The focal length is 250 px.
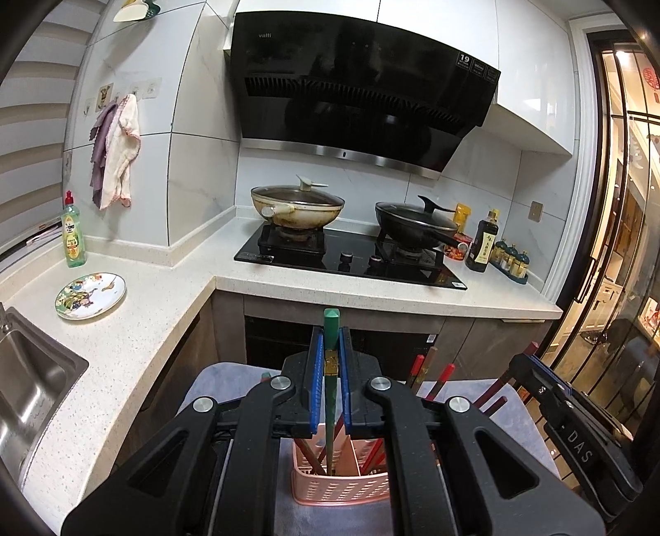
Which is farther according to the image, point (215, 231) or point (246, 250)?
point (215, 231)

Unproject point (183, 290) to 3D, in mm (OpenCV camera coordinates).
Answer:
(-341, 52, 515)

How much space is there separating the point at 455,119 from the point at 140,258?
1146mm

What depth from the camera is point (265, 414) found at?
58 millimetres

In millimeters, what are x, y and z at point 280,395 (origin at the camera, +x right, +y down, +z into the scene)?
(-15, 38, 67)

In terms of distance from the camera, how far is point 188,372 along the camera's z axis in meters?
0.484

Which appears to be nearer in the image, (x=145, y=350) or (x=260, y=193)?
(x=145, y=350)

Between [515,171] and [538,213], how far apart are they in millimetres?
303

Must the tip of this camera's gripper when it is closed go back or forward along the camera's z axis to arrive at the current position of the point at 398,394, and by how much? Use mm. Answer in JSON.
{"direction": "back", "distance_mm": 64}

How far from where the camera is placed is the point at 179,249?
62.3 cm

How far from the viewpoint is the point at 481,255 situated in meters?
0.947

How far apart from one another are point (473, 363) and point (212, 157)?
3.975ft

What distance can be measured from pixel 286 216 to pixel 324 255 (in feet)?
0.611

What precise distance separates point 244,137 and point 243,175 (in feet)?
0.599

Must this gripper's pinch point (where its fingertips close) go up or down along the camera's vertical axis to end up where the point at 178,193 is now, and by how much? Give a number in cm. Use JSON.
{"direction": "up", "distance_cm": 23.6}

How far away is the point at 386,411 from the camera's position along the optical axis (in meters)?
0.063

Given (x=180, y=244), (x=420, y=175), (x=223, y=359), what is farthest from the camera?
(x=420, y=175)

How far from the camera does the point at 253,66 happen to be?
1.953ft

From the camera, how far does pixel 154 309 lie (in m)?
0.427

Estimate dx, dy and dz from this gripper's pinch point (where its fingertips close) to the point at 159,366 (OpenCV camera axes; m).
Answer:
(-0.294, 0.135, 0.208)

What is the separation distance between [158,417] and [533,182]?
65.76 inches

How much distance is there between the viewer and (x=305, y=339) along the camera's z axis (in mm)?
711

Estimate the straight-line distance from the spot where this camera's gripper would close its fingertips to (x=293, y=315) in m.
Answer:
0.561

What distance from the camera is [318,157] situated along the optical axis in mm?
1042

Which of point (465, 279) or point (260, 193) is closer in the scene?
point (260, 193)

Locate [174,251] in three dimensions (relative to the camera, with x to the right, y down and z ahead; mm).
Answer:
(-424, -44, 596)

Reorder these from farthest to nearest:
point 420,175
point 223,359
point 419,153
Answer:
point 420,175, point 419,153, point 223,359
